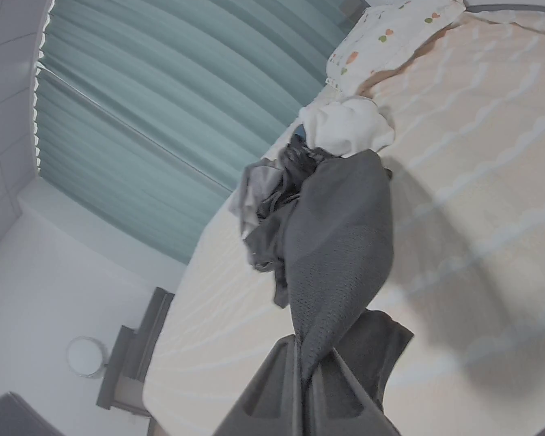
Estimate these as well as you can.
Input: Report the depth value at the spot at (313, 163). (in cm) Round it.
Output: 41 cm
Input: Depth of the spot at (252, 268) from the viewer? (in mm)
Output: 519 mm
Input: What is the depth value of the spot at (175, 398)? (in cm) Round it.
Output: 52 cm
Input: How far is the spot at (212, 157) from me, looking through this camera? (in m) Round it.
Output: 1.77 m
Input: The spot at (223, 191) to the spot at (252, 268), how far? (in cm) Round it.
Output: 159 cm
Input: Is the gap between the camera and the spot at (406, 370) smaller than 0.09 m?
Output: No
